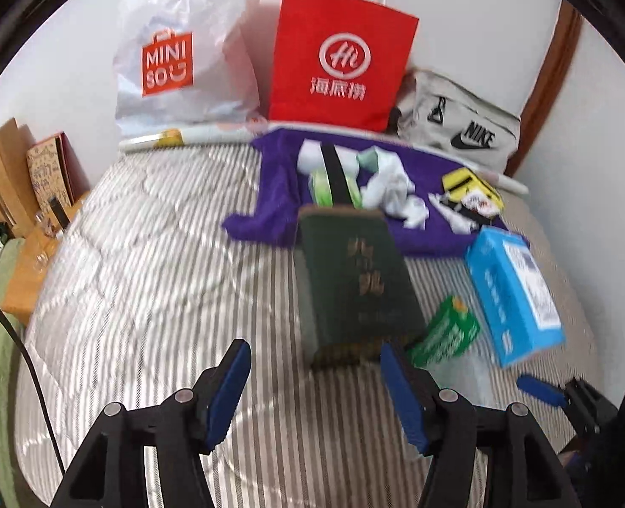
Question: Is a dark green book in the frame? Yes or no?
Answer: Yes

Question: At which pixel can you see the striped mattress, and how far away, in mm?
Answer: (151, 280), 214 mm

Question: Checking: how far is point (102, 304) from my camera right now? (in mm)
Answer: 187 mm

Question: Looking at this photo, what's the depth of point (338, 500)? (in mm)
Answer: 123 mm

Question: Where along the depth axis is the red paper bag, counting from the camera? (in mm)
Answer: 348 mm

